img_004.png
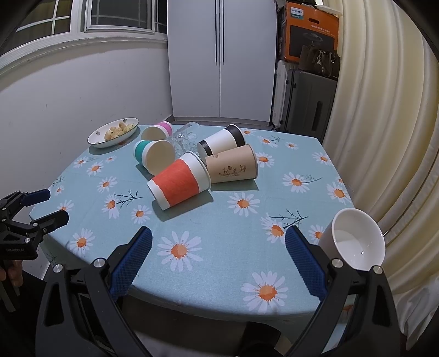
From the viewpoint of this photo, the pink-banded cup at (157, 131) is 384 millimeters away.
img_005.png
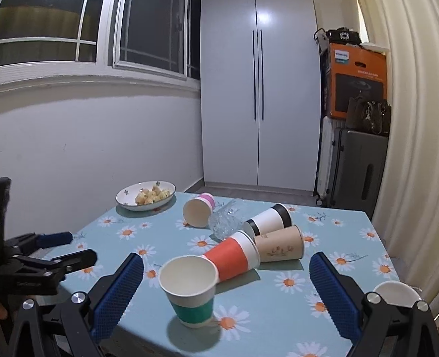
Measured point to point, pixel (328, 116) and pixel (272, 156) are 580 millimeters apart.
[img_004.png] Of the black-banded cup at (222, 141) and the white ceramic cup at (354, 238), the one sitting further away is the black-banded cup.
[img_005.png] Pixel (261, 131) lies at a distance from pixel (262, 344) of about 1590 millimeters.
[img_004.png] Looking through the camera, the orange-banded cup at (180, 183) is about 257 millimeters away.
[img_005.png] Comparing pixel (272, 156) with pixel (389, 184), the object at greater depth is pixel (272, 156).
